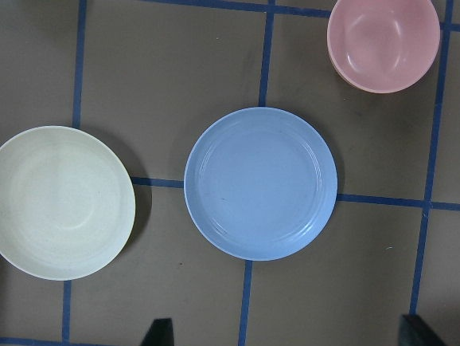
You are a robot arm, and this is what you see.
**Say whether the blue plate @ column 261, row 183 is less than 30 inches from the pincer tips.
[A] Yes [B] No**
[A] Yes

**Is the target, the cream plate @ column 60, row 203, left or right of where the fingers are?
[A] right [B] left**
[B] left

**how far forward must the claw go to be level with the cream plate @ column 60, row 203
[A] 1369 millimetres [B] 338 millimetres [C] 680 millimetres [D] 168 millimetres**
[B] 338 millimetres

